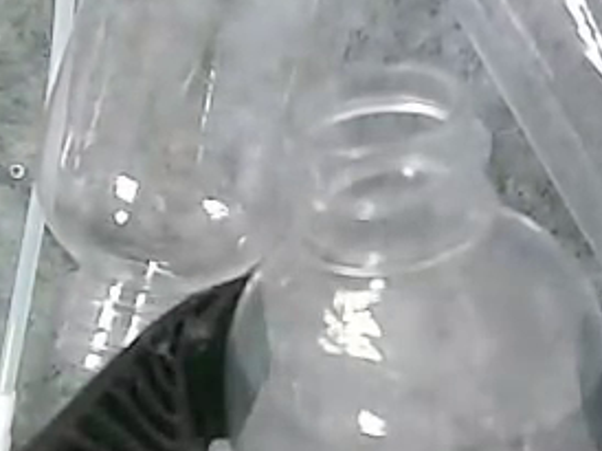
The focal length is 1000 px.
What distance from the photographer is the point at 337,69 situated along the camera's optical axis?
0.183 metres

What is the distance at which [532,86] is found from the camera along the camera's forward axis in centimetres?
18.2

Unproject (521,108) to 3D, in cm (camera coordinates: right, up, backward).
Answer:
(4.1, 2.1, -18.1)

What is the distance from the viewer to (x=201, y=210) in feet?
0.598

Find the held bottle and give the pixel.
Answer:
(418, 381)

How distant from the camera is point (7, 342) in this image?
0.192 meters

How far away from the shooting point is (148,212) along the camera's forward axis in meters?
0.183

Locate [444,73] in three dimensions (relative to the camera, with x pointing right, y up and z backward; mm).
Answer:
(27, 28, -184)

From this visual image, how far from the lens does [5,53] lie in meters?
0.190

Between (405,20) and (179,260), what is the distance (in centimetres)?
6.1

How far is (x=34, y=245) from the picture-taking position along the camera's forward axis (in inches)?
7.52

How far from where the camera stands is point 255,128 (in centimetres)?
18.0
